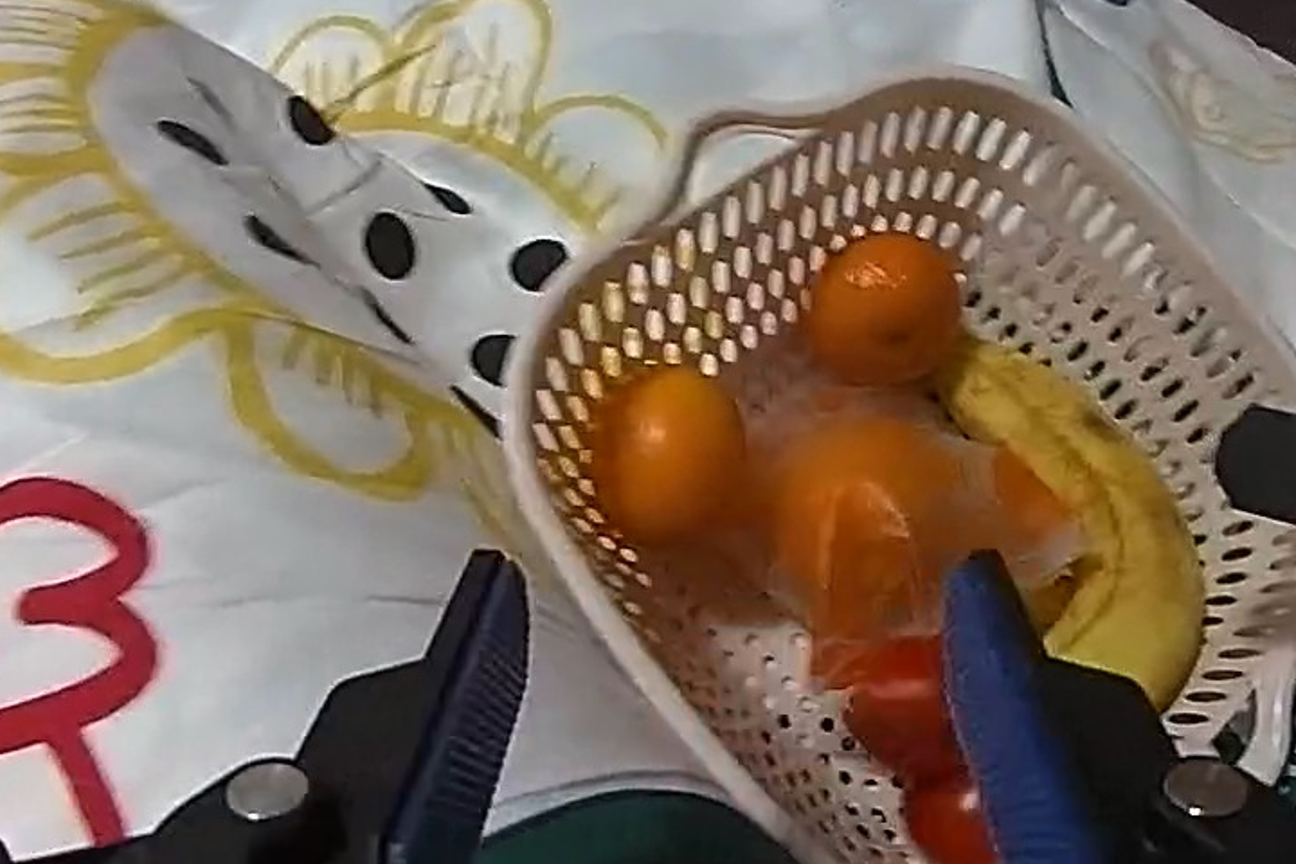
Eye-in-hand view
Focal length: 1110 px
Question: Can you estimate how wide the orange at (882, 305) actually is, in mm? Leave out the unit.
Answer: 38

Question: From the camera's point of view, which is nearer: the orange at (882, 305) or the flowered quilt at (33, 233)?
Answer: flowered quilt

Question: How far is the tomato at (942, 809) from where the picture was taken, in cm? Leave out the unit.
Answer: 20.1

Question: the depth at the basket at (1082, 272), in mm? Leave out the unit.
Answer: 280

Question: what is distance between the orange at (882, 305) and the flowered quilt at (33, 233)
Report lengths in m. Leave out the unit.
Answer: 0.193

